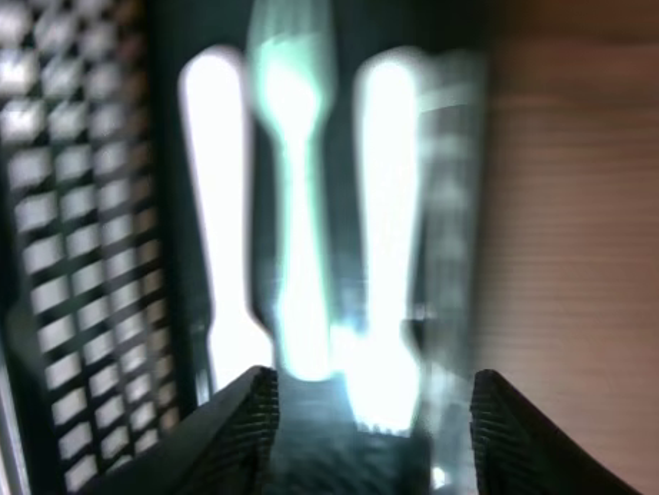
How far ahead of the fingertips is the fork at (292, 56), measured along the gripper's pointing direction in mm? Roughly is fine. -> About 112 millimeters.
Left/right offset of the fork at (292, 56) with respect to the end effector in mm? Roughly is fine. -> Left: 30 millimeters.
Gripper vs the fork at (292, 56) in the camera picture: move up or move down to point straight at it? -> Up.
